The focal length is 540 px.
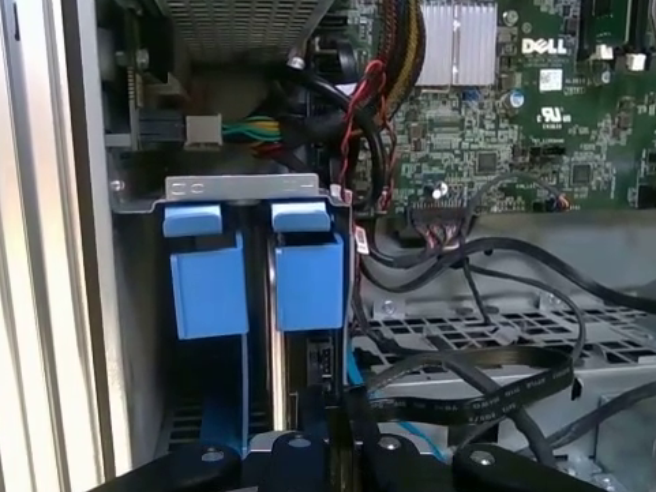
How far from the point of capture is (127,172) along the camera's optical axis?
15.3 cm

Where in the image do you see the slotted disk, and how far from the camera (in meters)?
(308, 277), 0.161 meters

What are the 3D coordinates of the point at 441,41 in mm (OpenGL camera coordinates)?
(59, 107, -287)

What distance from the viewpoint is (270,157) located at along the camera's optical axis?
0.244 m

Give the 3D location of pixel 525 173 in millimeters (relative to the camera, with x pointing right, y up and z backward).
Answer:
(112, 41, -316)

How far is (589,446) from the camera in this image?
10.21 inches

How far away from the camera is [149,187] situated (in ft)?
0.557

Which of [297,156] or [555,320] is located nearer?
[297,156]

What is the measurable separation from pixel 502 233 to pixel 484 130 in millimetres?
65

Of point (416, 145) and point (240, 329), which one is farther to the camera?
point (416, 145)

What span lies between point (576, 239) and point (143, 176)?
27.7 cm

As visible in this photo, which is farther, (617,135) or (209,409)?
(617,135)

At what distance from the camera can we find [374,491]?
0.321 ft

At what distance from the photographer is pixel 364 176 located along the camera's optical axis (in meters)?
0.269

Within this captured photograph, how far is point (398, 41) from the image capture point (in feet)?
0.732

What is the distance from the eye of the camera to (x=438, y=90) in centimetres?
29.7

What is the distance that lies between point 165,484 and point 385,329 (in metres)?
0.210

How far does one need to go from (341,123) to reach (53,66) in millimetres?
165
